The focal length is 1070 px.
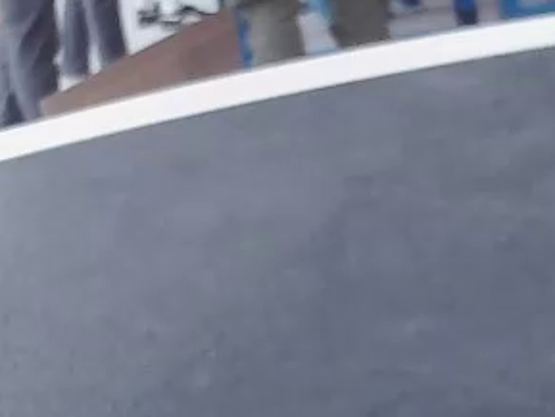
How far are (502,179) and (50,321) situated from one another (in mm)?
312

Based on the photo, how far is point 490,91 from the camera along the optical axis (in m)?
0.886

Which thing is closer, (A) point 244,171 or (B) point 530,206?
(B) point 530,206

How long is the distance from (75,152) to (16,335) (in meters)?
0.344

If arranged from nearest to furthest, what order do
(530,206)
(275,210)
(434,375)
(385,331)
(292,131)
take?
(434,375), (385,331), (530,206), (275,210), (292,131)

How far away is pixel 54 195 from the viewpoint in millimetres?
846

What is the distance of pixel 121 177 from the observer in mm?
847

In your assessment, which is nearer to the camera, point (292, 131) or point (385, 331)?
point (385, 331)

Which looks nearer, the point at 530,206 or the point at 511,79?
the point at 530,206

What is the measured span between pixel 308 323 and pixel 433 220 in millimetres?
138

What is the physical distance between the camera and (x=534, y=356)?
1.637ft

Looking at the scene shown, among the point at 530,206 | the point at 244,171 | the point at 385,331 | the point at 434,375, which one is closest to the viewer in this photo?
the point at 434,375

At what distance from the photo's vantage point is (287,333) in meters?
0.564

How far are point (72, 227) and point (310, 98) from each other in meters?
0.280

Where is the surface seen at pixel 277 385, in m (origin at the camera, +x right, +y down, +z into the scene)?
(0.000, 0.086, 0.517)

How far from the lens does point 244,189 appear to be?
77.0 cm

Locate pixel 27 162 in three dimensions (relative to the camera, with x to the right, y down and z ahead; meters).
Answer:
(-0.229, -0.045, 0.944)

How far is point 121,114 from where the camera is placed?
3.370 ft

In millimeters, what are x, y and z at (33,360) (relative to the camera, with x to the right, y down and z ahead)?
(-140, 84, 587)

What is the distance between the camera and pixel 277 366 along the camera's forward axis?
53.2cm

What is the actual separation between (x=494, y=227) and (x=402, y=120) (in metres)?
0.231

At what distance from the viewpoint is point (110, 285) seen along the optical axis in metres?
0.660

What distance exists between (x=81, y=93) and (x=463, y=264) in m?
2.408
